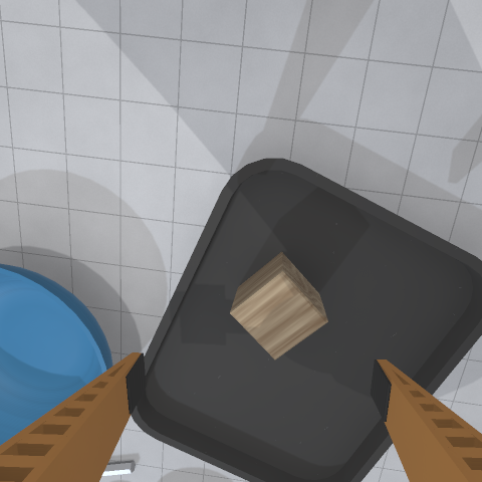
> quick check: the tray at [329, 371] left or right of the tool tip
right
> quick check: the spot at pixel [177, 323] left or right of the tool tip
left
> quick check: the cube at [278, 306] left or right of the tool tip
right
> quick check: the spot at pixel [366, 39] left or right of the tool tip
right
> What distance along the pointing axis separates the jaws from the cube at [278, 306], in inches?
1.2 inches
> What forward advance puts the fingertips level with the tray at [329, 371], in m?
0.066 meters
